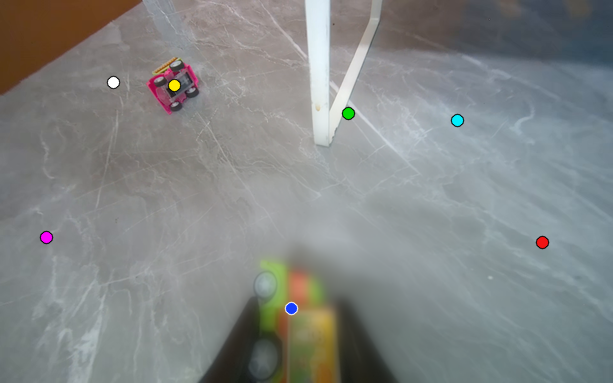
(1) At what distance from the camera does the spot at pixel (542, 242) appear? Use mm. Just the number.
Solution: 116
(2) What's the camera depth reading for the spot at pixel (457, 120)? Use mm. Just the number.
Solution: 168
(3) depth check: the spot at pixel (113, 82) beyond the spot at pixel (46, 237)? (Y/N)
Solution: Y
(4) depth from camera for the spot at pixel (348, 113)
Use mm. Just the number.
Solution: 186
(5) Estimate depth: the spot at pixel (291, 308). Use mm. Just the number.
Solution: 85
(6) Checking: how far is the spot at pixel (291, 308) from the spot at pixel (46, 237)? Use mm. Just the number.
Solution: 192
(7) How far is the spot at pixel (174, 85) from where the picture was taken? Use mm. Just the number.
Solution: 207
